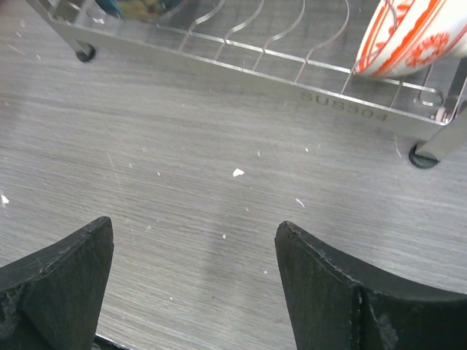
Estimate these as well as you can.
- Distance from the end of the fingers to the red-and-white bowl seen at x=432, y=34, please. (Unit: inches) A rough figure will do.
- approx. 7 inches
